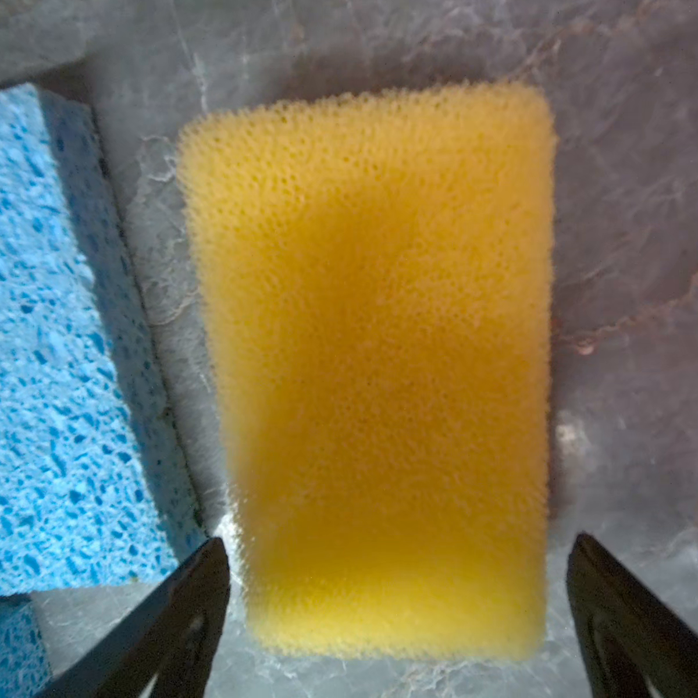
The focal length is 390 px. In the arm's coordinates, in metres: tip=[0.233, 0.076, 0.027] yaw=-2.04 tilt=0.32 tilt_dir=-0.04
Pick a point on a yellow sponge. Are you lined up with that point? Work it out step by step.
Yellow sponge: pixel (371, 338)
Spot straight below the gripper: (388, 563)
Gap right in the picture ≈ -0.003 m
Gap up in the picture ≈ 0.052 m
Picture right, in the arm's axes = (cos(yaw), sin(yaw)) = (cos(-2.04), sin(-2.04)) = (-0.452, -0.892)
Picture up, in the arm's axes = (-sin(yaw), cos(yaw)) = (0.892, -0.452)
Move = gap right × picture right + gap up × picture up = -0.003 × (-0.452, -0.892) + 0.052 × (0.892, -0.452) = (0.048, -0.021) m
Goal = tip + move = (0.233, 0.076) + (0.048, -0.021) = (0.281, 0.055) m
Length of the move = √(0.048² + (-0.021)²) = 0.052 m
Lined up (within 0.02 m)? 0.052 ≥ 0.02, so no
